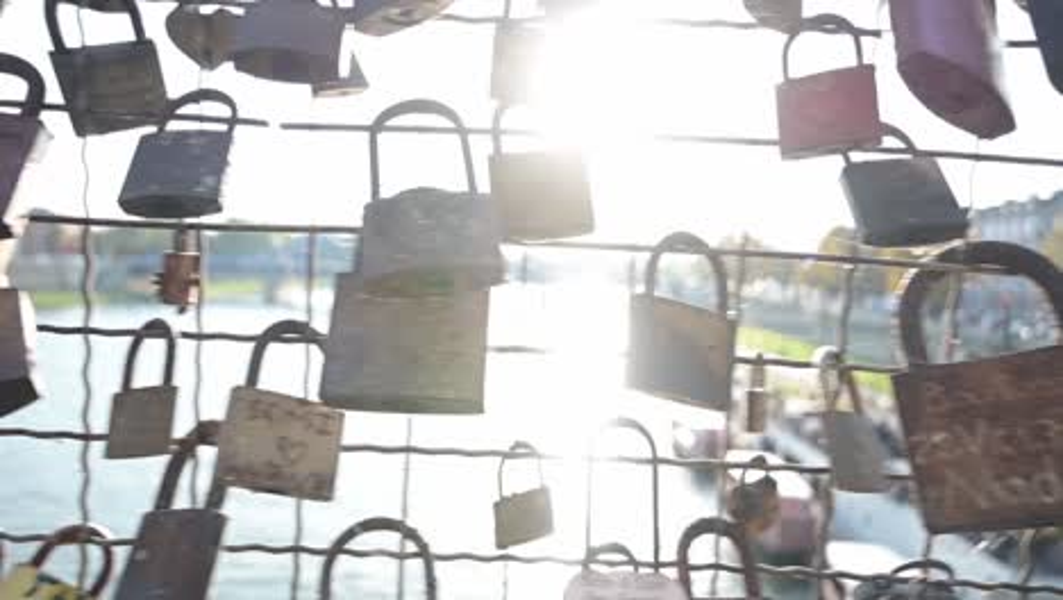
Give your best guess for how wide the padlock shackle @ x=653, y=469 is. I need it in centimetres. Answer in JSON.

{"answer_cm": 3.0}

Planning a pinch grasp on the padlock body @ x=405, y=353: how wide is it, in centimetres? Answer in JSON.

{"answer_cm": 5.7}

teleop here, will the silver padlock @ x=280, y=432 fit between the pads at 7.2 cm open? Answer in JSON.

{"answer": true}

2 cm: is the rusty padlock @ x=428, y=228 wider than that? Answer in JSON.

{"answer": true}

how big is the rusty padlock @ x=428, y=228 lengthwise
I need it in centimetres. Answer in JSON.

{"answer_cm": 6.9}

